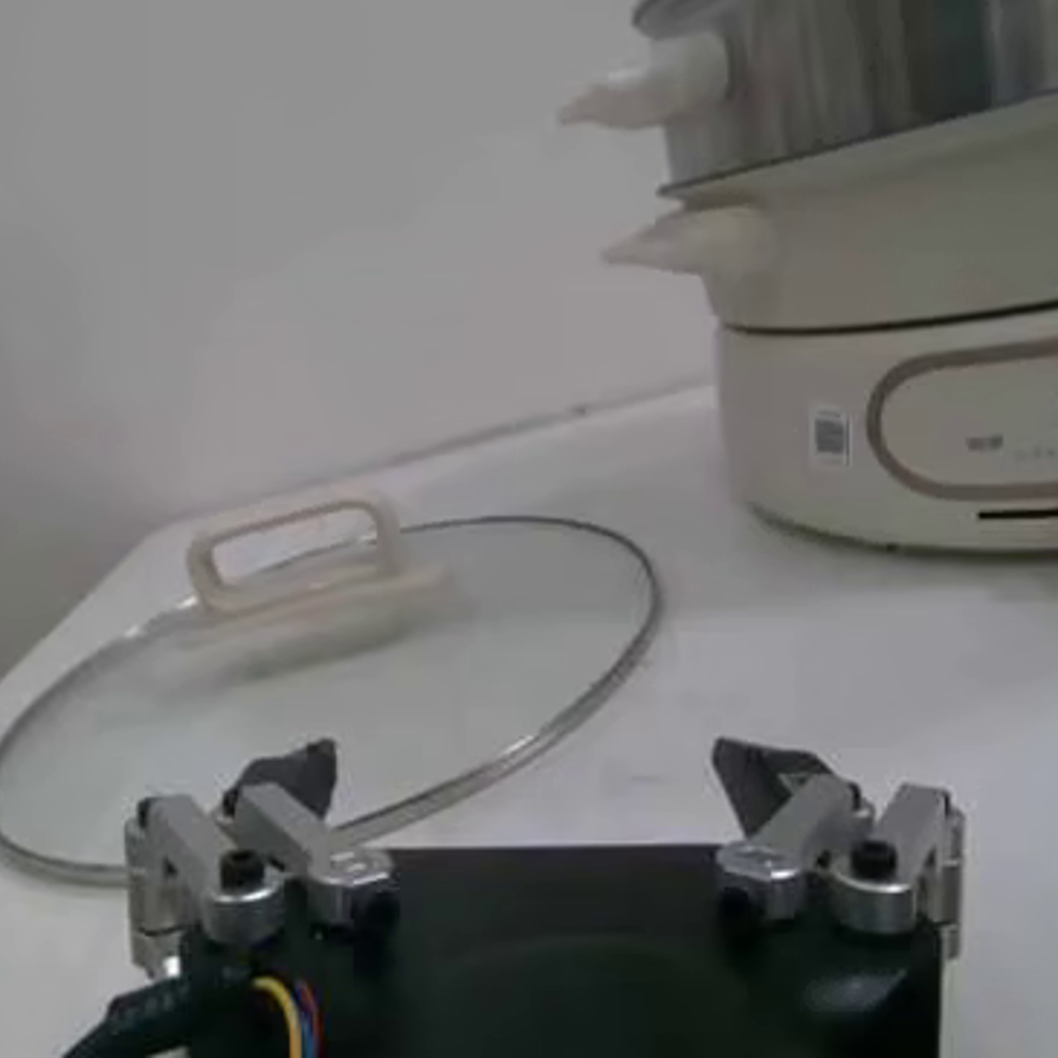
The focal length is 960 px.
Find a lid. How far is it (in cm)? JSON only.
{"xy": [427, 644], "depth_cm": 40.1}
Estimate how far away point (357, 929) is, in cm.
15.2
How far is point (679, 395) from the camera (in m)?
0.697
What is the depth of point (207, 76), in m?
0.664
